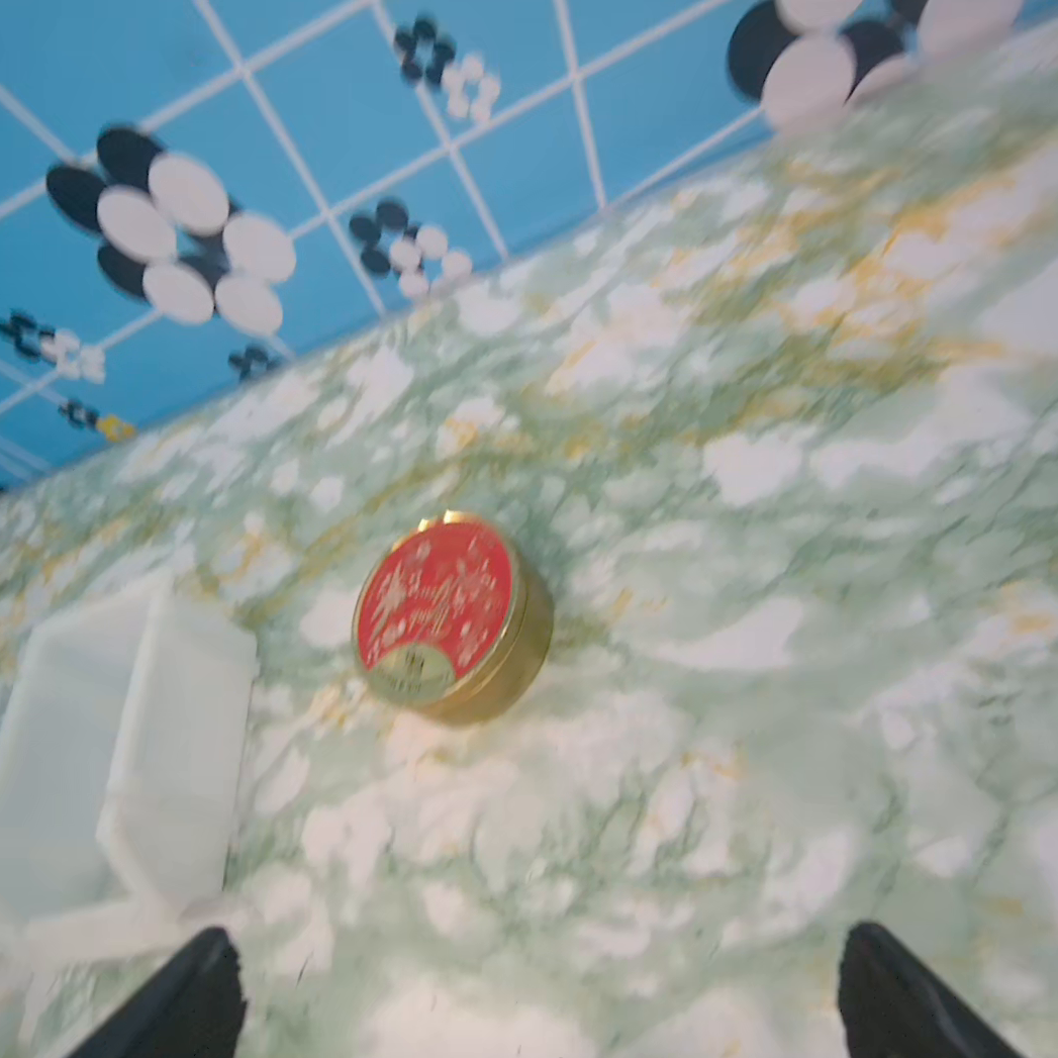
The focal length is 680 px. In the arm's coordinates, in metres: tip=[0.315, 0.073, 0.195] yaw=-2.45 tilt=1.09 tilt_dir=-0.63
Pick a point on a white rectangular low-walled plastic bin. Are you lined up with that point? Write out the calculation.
White rectangular low-walled plastic bin: at (88, 876)
Spot straight below the gripper: (741, 1000)
Error right in the picture ~ -0.374 m
Error up in the picture ~ 0.067 m
Picture right, in the arm's axes = (cos(yaw), sin(yaw)) = (cos(-2.45), sin(-2.45)) = (-0.770, -0.638)
Picture up, in the arm's axes = (-sin(yaw), cos(yaw)) = (0.638, -0.770)
Move = error right * picture right + error up * picture up = -0.374 * (-0.770, -0.638) + 0.067 * (0.638, -0.770) = (0.331, 0.187) m
Target = tip + move = (0.315, 0.073) + (0.331, 0.187) = (0.646, 0.260) m
Distance to move = sqrt(0.331**2 + 0.187**2) = 0.380 m
Lined up (within 0.02 m)? 0.380 >= 0.02, so no
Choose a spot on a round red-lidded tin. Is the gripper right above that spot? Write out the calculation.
Round red-lidded tin: at (452, 614)
Spot straight below the gripper: (741, 1000)
Error right in the picture ~ -0.101 m
Error up in the picture ~ 0.148 m
Picture right, in the arm's axes = (cos(yaw), sin(yaw)) = (cos(-2.45), sin(-2.45)) = (-0.770, -0.638)
Picture up, in the arm's axes = (-sin(yaw), cos(yaw)) = (0.638, -0.770)
Move = error right * picture right + error up * picture up = -0.101 * (-0.770, -0.638) + 0.148 * (0.638, -0.770) = (0.172, -0.050) m
Target = tip + move = (0.315, 0.073) + (0.172, -0.050) = (0.487, 0.023) m
Distance to move = sqrt(0.172**2 + (-0.050)**2) = 0.179 m
Lined up (within 0.02 m)? 0.179 >= 0.02, so no
